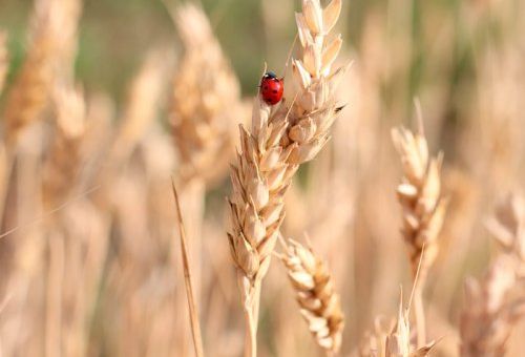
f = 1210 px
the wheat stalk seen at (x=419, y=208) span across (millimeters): 10
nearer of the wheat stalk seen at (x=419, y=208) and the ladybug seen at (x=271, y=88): ladybug
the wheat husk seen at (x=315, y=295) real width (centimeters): 0.9
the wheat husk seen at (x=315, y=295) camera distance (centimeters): 28.3
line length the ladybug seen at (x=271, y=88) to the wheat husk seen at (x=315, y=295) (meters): 0.056
